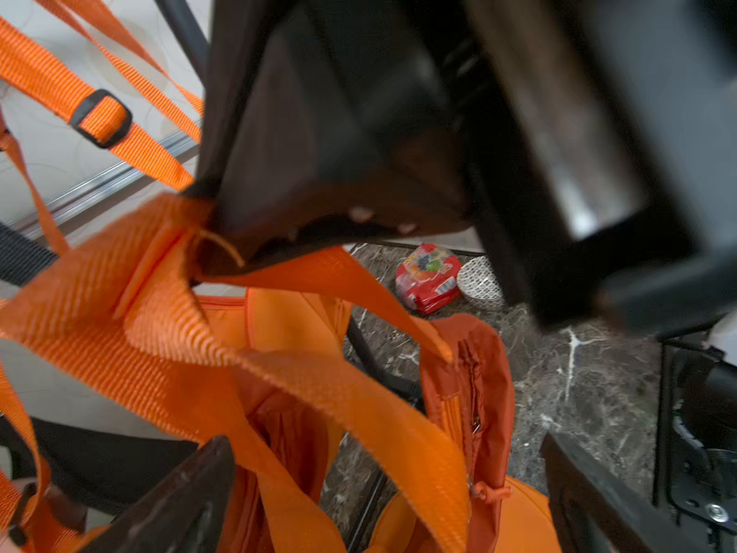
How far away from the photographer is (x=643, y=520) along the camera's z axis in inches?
2.31

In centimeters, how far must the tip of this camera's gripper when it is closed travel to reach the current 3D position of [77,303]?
8.6

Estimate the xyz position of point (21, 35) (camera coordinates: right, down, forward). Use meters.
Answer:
(-0.183, -0.120, 0.176)

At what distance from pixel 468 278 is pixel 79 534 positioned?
0.557 m

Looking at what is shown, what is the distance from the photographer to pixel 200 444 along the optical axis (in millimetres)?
103

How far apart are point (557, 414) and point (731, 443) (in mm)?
167

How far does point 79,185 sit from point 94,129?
0.422m

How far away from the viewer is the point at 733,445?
11.60 inches

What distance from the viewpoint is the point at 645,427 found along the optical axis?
37.3 centimetres

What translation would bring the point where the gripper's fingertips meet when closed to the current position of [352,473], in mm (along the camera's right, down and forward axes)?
(-29, 229, 377)

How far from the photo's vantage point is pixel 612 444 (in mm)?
374

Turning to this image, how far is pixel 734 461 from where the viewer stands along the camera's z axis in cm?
31.3

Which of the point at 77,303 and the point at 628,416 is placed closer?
the point at 77,303

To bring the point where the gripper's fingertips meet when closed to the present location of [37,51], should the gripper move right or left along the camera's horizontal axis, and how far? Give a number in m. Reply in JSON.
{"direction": "left", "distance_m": 0.186}

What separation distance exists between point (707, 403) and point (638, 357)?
177 millimetres

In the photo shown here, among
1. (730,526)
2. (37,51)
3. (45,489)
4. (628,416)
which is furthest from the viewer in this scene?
(628,416)

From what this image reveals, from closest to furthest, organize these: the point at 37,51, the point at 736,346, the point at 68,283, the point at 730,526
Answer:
the point at 68,283 → the point at 37,51 → the point at 736,346 → the point at 730,526

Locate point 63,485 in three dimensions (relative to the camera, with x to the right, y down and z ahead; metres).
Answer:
(-0.212, 0.137, 0.229)

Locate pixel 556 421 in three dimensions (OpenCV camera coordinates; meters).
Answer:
(0.263, 0.190, 0.415)

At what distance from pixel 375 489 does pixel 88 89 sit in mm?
480

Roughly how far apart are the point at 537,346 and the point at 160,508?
1.799 feet

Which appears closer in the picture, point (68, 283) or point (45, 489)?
point (68, 283)

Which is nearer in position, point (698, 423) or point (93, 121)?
point (93, 121)

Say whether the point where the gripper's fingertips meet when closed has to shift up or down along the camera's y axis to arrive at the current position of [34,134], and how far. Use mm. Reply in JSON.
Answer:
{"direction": "up", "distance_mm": 238}

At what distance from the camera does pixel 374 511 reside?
0.423 meters

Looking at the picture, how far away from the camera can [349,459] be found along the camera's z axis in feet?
1.604

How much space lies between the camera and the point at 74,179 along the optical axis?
1.653ft
